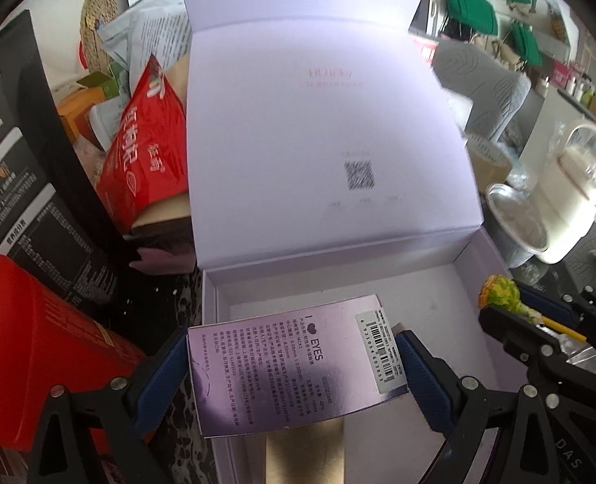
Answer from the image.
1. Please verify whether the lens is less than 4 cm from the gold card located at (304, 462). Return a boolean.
false
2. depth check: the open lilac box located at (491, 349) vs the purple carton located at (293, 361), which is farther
the open lilac box
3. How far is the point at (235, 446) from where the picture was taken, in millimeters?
105 mm
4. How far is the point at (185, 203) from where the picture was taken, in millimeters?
157 mm
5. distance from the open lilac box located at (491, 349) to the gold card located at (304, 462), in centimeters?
17.7 cm
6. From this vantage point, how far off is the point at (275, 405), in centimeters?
8.0 cm
